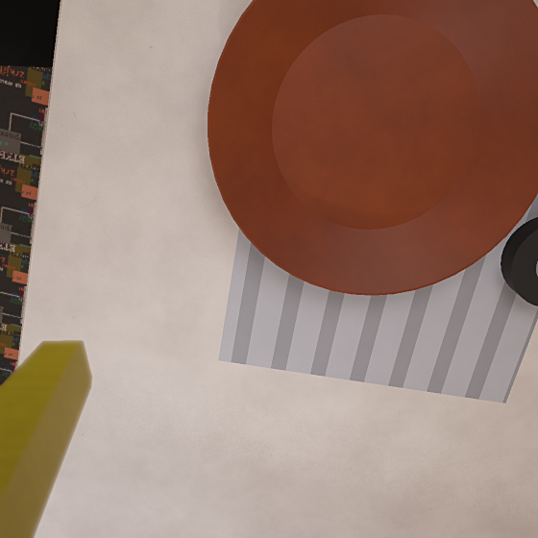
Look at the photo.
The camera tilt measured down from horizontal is 70°.
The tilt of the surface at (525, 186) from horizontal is 34°.
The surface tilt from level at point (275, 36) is 33°.
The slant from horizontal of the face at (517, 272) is 0°.
